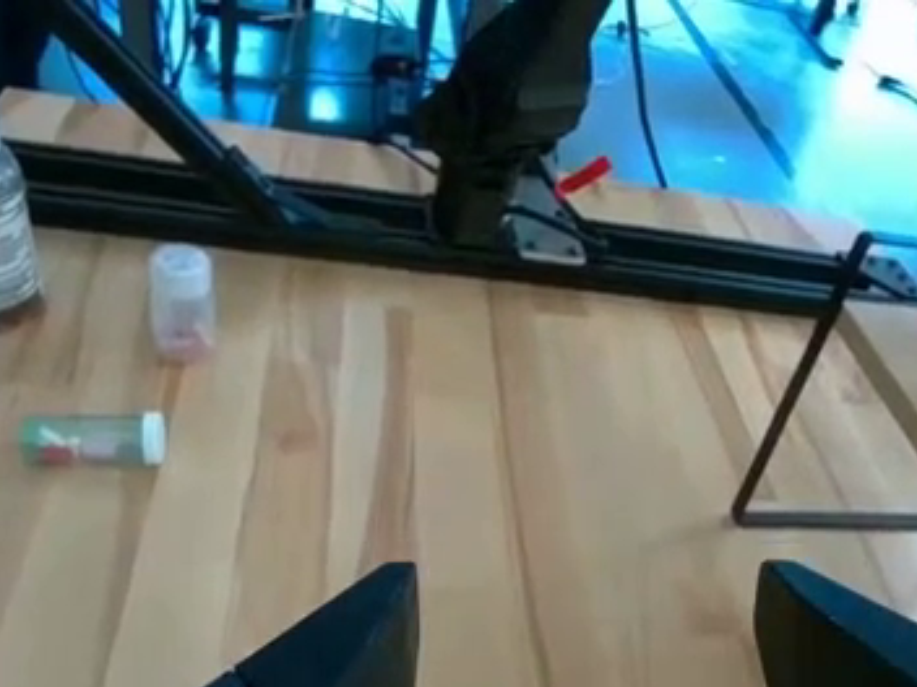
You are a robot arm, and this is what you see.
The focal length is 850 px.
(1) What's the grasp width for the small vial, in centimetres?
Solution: 3.4 centimetres
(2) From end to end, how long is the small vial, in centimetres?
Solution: 6.5 centimetres
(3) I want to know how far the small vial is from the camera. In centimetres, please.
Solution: 45.5 centimetres
